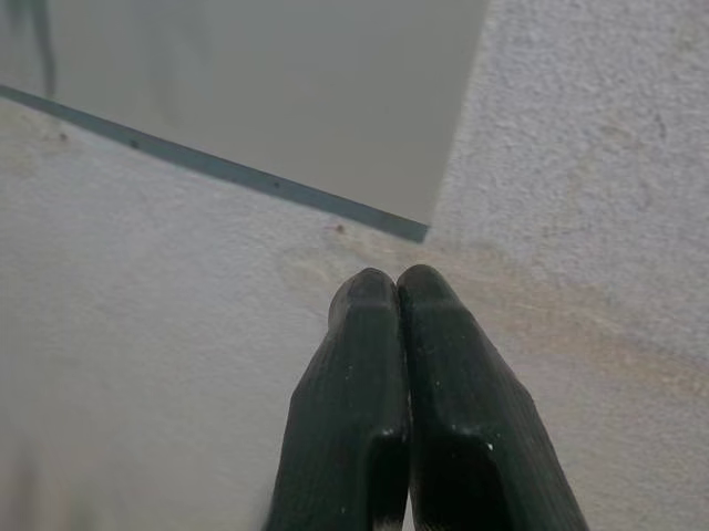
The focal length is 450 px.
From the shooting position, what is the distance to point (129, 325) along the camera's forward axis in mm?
284

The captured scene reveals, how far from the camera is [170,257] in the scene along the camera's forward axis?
0.24 m

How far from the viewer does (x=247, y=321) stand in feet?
0.77

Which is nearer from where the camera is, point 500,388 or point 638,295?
point 500,388

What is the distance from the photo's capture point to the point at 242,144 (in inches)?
7.30

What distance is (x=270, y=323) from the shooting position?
0.743 ft

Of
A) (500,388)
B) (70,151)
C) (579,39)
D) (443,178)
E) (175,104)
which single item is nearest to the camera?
(500,388)

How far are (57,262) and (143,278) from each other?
78mm

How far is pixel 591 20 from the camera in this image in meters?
0.12

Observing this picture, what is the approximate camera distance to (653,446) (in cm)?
17.1

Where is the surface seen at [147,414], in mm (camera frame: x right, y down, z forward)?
(-145, 109, 316)

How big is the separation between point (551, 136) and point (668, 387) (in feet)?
0.33

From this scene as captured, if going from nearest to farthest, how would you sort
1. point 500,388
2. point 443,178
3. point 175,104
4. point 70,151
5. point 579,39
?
point 500,388 → point 579,39 → point 443,178 → point 175,104 → point 70,151

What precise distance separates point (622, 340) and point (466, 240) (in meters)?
0.06

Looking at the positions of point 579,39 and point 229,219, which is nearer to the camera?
point 579,39

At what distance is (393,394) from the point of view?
2.42 inches

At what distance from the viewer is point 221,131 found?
188 mm

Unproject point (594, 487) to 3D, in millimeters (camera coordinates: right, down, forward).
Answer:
(101, 96, 189)

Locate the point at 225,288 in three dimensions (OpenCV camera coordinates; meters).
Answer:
(-0.065, 0.015, 0.230)

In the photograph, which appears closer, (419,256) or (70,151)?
(419,256)

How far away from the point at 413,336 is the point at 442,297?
12 millimetres

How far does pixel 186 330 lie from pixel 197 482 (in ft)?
0.44

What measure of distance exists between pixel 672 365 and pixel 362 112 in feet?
0.46
